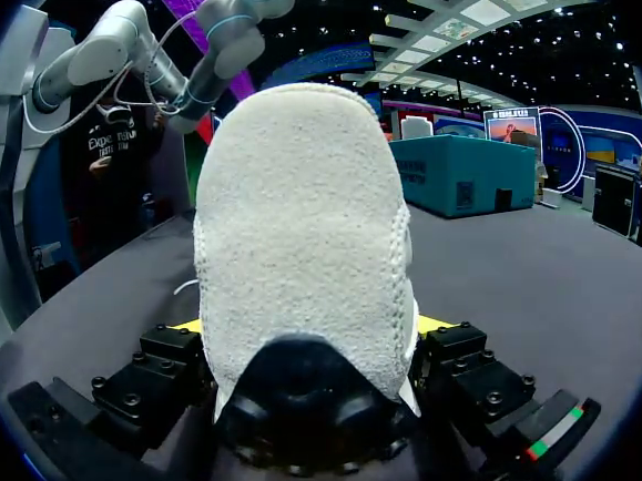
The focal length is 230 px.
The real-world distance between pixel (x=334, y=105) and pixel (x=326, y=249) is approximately 40 mm.
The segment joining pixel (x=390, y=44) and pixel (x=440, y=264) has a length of 7479 mm.
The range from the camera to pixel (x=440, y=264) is 219 mm.
